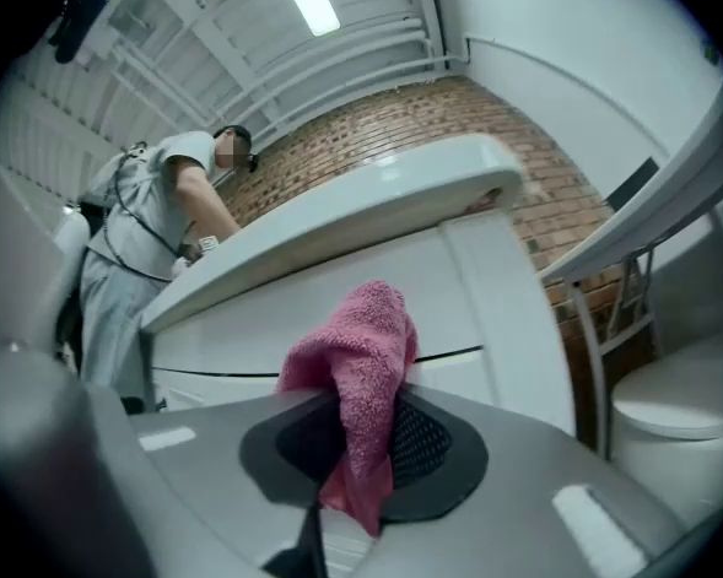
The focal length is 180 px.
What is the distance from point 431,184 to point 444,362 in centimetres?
11.1

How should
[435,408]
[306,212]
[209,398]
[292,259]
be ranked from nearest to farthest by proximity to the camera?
[435,408]
[306,212]
[292,259]
[209,398]

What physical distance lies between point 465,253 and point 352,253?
0.087 m

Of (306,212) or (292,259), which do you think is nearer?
(306,212)

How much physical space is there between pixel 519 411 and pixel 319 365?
12.3 centimetres

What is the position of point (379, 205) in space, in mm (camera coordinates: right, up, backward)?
(12, 54, -113)

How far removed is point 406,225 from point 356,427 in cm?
13.0

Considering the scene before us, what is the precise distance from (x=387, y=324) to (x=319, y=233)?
0.081 m

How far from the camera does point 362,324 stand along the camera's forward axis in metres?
0.092

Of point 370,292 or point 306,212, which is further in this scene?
point 306,212

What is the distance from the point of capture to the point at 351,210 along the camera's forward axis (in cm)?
11.7

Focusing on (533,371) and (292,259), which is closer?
(533,371)

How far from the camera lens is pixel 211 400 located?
0.184 meters

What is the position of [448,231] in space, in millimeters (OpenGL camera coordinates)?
(64, 43, -125)

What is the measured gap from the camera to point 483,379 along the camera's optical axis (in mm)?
93

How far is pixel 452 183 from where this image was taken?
9.8 centimetres

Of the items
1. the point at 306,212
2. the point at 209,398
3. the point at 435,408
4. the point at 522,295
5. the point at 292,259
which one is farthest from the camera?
the point at 209,398

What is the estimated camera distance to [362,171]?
124mm

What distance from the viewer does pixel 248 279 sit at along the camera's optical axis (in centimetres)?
17.2

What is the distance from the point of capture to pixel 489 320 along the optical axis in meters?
0.101

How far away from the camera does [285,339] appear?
15.7cm

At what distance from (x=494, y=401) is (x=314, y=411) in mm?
103

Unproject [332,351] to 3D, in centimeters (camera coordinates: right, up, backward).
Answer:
(-1.4, -2.9, -8.2)
